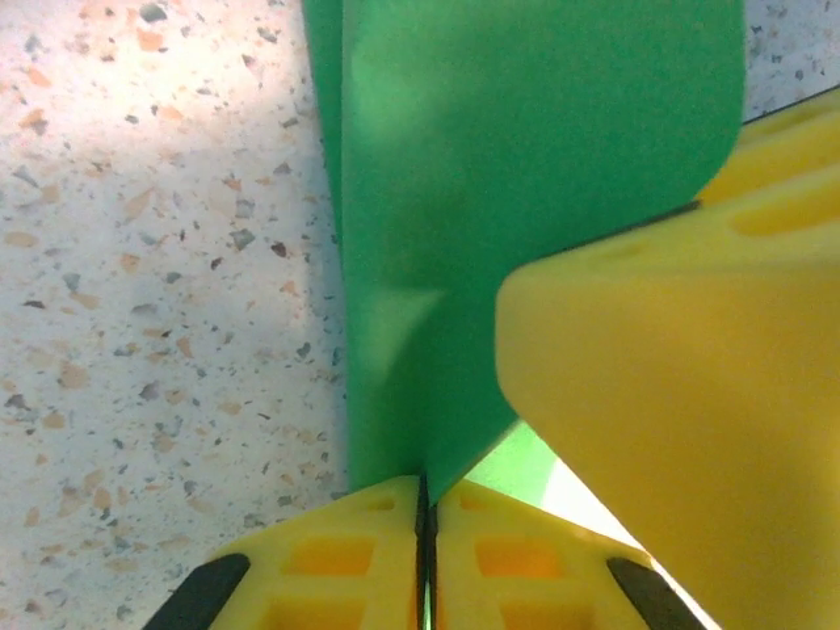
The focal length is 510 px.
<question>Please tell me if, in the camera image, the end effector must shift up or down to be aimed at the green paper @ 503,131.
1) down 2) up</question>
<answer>2</answer>
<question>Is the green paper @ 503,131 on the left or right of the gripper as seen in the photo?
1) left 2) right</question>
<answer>2</answer>
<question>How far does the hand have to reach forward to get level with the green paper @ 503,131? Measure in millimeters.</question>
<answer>10 mm</answer>
